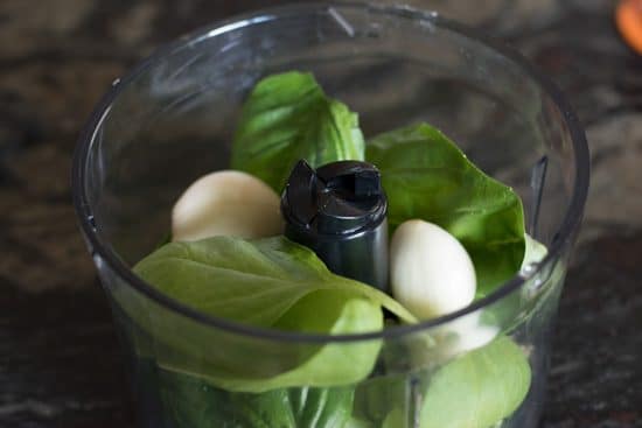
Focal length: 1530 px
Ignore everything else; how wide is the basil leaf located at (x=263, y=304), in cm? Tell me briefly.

About 3.2 cm, judging by the image.

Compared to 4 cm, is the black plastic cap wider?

no

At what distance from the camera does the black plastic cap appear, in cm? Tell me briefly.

It's roughly 33.1 cm from the lens.

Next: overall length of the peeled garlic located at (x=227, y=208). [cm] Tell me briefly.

2.6 cm end to end.

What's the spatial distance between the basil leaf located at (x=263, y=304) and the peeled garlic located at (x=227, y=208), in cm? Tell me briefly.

Straight line: 5.8 cm.

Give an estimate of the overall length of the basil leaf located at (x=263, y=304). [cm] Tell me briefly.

I make the basil leaf located at (x=263, y=304) about 6.0 cm.

